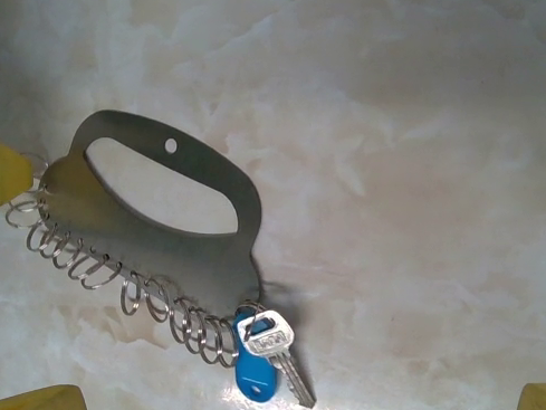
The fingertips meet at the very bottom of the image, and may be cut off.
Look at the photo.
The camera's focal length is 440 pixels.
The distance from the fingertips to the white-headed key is 11.5 cm.
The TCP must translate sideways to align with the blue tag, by 2.1 cm to the left.
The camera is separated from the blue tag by 21.2 cm.
